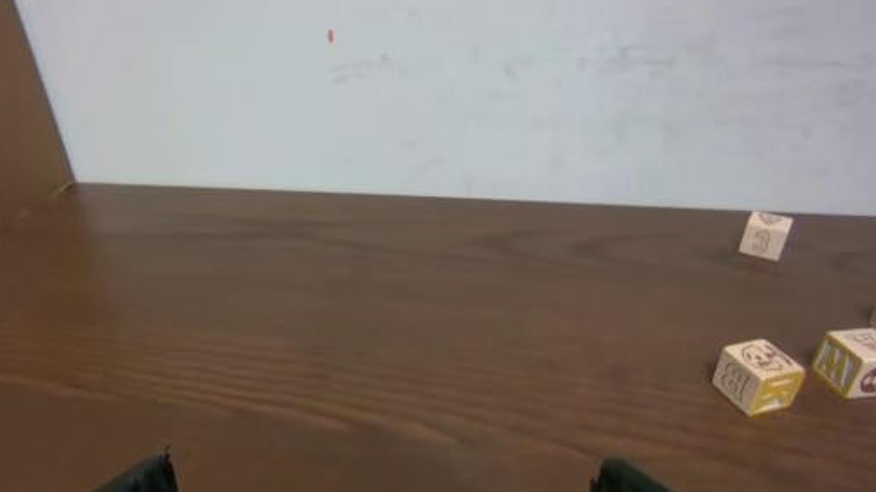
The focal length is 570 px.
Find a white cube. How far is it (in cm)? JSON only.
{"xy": [769, 226], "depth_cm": 46.4}
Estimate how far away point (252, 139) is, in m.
0.631
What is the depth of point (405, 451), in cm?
31.8
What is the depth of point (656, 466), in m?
0.299
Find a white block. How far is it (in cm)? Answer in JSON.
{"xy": [756, 379], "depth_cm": 31.3}
